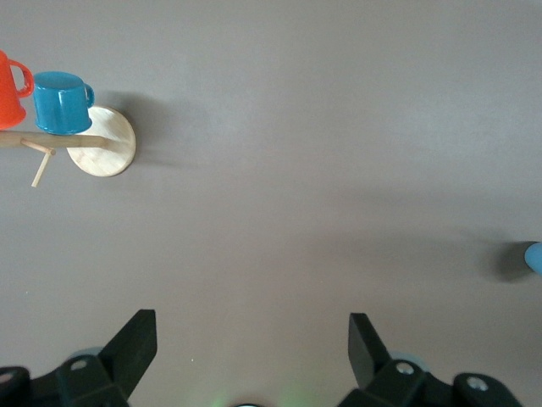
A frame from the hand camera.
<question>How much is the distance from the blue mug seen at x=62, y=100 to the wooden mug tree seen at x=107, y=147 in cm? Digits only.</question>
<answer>15.8</answer>
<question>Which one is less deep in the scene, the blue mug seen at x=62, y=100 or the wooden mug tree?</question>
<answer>blue mug</answer>
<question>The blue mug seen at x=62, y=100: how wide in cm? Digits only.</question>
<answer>8.7</answer>
